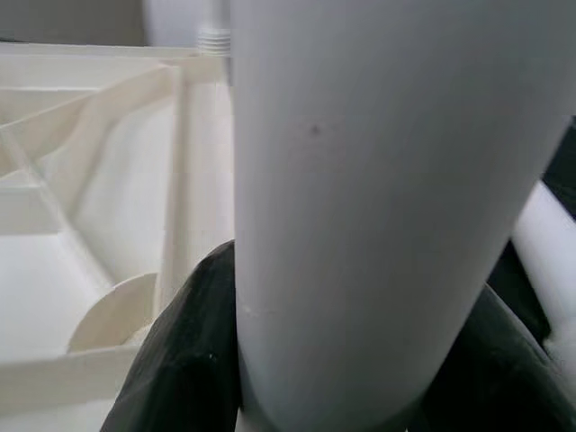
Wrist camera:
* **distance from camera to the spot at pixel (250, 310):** 5 centimeters
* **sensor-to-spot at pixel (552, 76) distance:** 4 centimeters
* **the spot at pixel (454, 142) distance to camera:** 4 centimeters
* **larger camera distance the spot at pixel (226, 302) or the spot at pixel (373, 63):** The spot at pixel (226, 302)
